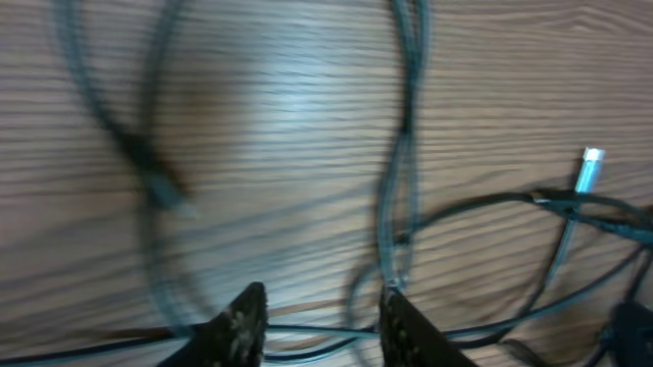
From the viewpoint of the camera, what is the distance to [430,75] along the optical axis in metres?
0.169

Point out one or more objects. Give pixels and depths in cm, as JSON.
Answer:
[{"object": "blue-tipped plug", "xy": [590, 161], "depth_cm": 21.1}]

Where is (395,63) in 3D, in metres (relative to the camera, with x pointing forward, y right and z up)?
(0.163, 0.034, 0.059)

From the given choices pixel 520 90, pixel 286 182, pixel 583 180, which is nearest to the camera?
pixel 286 182

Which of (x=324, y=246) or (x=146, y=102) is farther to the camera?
(x=324, y=246)

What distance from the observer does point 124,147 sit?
140 millimetres

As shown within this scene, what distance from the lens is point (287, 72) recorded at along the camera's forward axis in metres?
0.150

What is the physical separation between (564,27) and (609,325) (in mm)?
228

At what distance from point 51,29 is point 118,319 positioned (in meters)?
0.127

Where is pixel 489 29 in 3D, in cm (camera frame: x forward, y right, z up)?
(17.2, 8.5, 8.1)

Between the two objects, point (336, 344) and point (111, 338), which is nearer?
point (111, 338)

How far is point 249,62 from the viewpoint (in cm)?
14.6

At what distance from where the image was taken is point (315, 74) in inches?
6.07

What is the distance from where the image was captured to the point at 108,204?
143mm

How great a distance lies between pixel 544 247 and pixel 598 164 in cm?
6.4

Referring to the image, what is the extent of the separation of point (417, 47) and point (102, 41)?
13.9 cm

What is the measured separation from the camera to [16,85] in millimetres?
126

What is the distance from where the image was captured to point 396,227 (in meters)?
0.185
